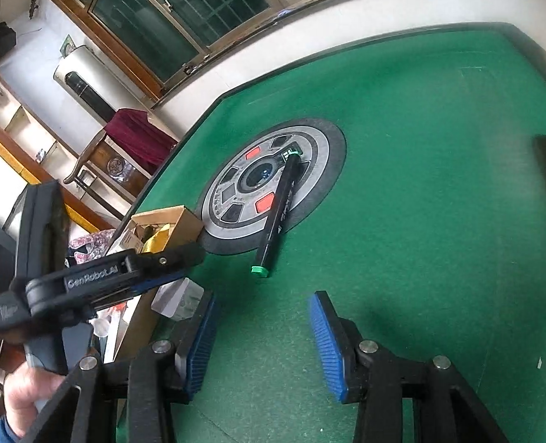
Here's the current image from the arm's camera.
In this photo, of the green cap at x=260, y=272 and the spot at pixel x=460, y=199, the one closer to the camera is the spot at pixel x=460, y=199.
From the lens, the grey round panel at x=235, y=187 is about 32.9cm away.
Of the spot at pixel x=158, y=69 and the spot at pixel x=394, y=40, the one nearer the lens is the spot at pixel x=394, y=40.
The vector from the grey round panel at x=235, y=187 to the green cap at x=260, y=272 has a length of 15.5cm.
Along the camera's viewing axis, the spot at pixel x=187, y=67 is 147.9cm out.
